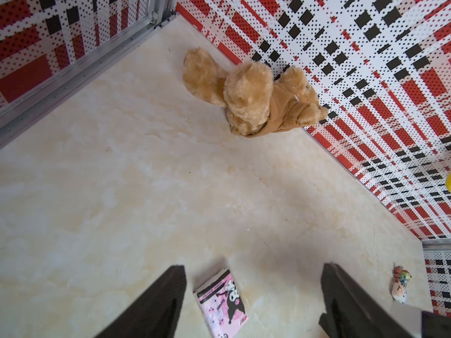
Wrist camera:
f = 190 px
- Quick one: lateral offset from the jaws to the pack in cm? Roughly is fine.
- left by 4 cm
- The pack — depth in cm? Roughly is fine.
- roughly 26 cm
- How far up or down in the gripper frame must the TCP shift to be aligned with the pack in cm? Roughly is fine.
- down by 19 cm
